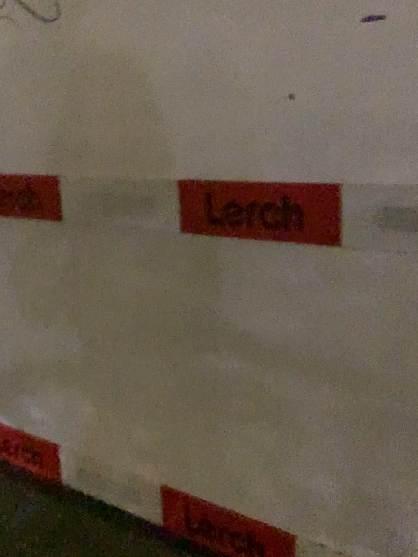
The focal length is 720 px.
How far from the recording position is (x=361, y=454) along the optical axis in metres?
1.84

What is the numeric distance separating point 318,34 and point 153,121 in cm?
56

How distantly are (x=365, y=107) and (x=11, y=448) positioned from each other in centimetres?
192

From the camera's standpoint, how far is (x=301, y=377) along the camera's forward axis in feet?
6.24

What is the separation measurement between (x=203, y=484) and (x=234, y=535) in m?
0.17

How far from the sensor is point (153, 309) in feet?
7.20

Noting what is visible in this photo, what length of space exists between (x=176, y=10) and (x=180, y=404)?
1.13 m

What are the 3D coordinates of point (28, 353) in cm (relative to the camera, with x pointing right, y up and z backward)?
(-67, -28, -264)

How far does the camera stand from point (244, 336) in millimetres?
1994

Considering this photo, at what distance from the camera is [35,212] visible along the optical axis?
2.43 meters

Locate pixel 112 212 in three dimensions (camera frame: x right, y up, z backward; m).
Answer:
(-0.29, 0.20, -2.19)

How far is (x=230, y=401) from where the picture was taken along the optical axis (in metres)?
2.08

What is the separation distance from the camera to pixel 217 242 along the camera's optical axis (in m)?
1.98

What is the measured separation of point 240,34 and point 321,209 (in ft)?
1.57

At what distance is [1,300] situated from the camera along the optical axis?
267 centimetres

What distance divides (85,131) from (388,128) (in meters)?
0.98

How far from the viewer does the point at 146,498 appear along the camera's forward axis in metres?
2.37

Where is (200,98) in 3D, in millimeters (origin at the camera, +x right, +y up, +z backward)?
(-23, 474, -1904)
